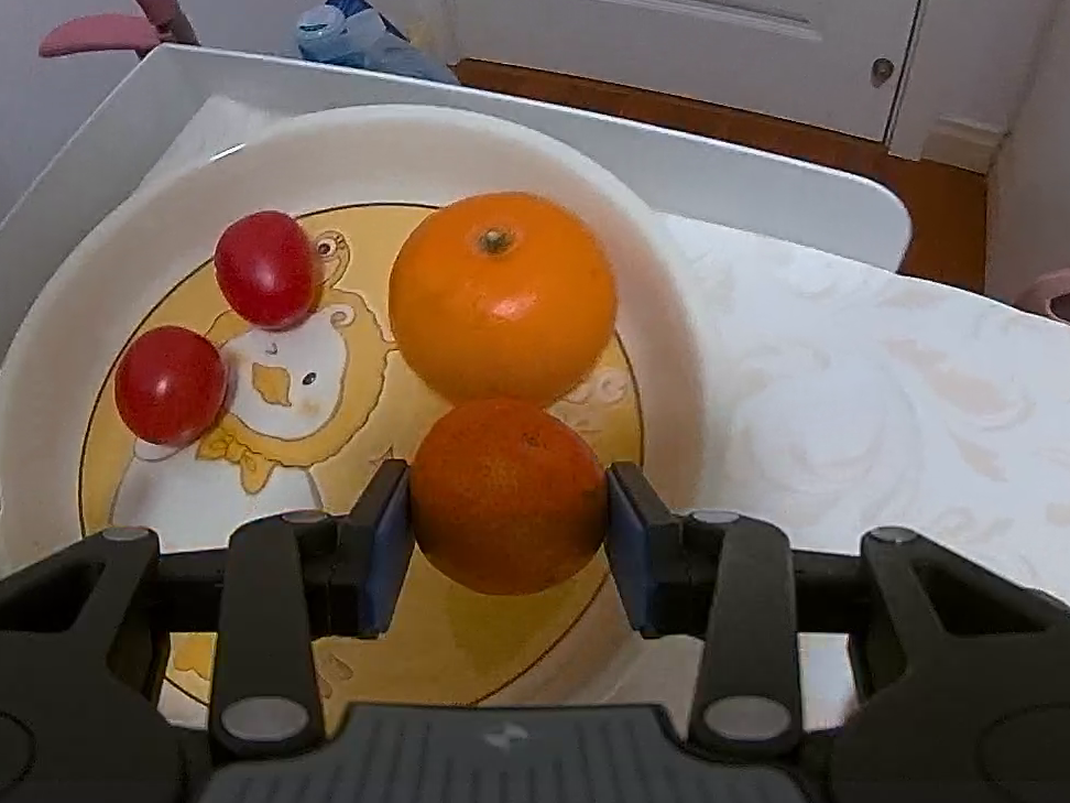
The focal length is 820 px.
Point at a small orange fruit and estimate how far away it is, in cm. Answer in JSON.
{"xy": [501, 288], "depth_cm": 19.1}
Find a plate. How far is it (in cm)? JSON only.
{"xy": [324, 397], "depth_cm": 22.6}
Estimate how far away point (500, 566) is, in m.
0.12
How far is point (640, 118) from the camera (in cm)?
133.5
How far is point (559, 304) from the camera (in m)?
0.19
